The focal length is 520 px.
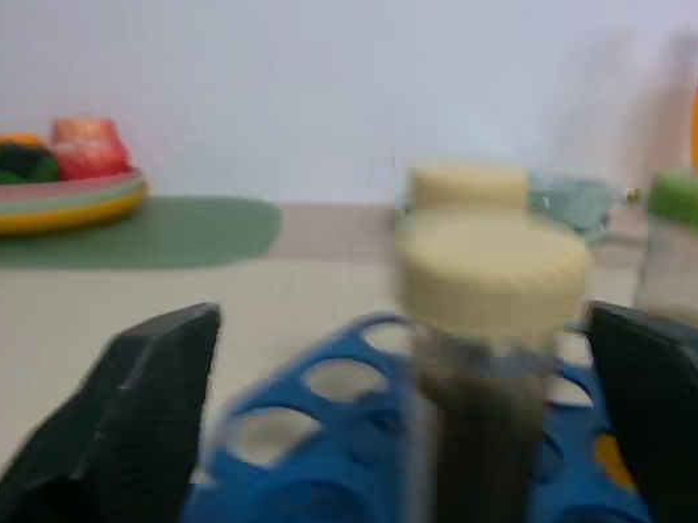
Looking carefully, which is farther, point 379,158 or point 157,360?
point 379,158

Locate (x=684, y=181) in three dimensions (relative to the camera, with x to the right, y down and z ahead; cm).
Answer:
(9.2, -2.2, 14.1)

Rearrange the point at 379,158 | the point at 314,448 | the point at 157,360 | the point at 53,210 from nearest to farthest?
the point at 157,360 < the point at 314,448 < the point at 53,210 < the point at 379,158

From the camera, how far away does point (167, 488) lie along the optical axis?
7.4cm

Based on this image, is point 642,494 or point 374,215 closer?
point 642,494

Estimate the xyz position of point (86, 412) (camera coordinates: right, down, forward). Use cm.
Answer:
(-3.2, 1.8, 6.3)

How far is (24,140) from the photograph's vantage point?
0.542 meters

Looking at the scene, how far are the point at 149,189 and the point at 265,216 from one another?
15.8cm

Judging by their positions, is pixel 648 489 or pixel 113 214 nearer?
pixel 648 489

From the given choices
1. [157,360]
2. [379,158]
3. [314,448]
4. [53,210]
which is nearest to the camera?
[157,360]

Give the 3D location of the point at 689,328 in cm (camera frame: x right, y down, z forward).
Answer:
(5.0, 1.0, 7.6)

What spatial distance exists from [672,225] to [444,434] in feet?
0.324

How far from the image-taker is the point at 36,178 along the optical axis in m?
0.472

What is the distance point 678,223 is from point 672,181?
1.2 centimetres

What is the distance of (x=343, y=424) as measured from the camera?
0.152 metres

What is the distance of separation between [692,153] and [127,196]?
54.9 cm

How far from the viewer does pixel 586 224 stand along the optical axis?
424 mm

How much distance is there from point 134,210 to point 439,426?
1.753 ft

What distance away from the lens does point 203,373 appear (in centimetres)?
9.0

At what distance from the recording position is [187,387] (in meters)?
0.082

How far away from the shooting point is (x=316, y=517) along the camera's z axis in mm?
126

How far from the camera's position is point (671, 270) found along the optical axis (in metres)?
0.149

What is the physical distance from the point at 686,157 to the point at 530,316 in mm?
602
